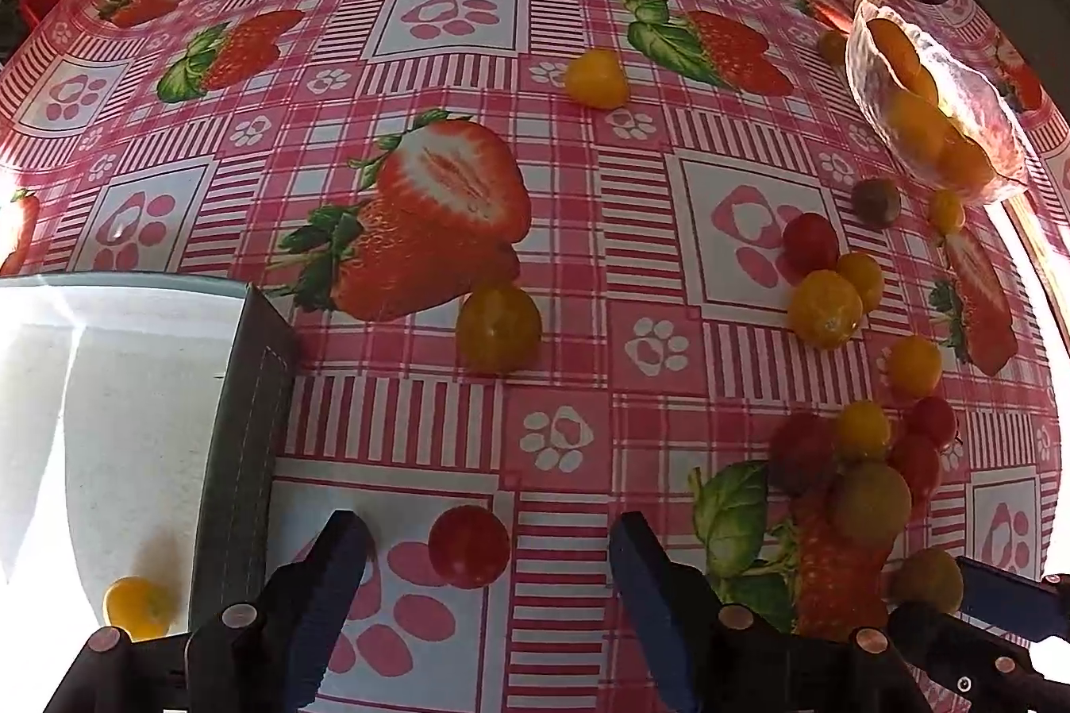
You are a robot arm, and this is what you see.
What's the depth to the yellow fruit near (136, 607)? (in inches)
Approx. 4.0 inches
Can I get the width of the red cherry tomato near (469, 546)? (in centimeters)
Approx. 2.0 centimeters
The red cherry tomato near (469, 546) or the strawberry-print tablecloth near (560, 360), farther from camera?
The strawberry-print tablecloth
